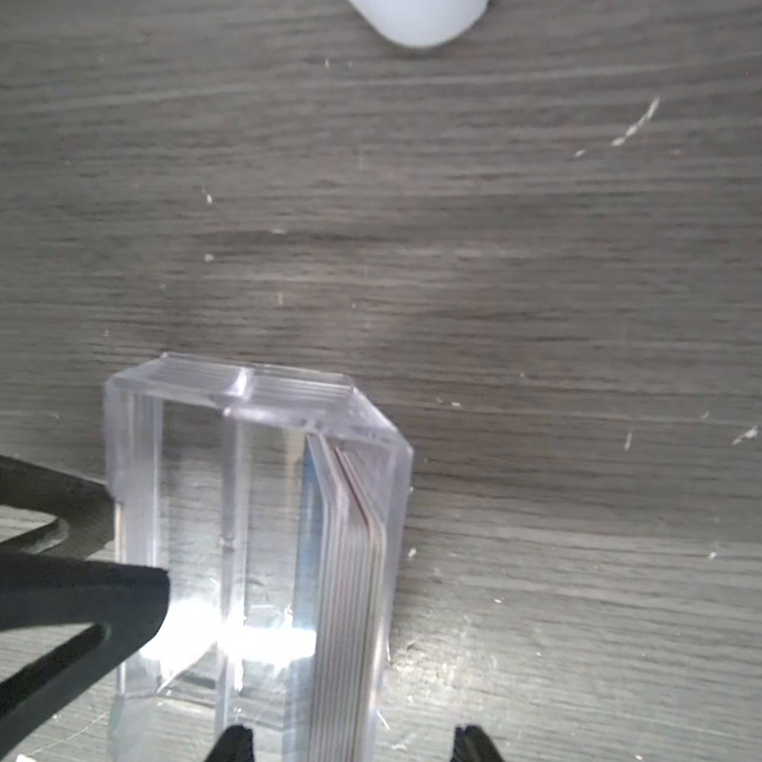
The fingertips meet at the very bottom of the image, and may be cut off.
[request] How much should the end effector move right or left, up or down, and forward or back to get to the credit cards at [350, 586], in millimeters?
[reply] left by 3 millimetres, up by 33 millimetres, forward by 3 millimetres
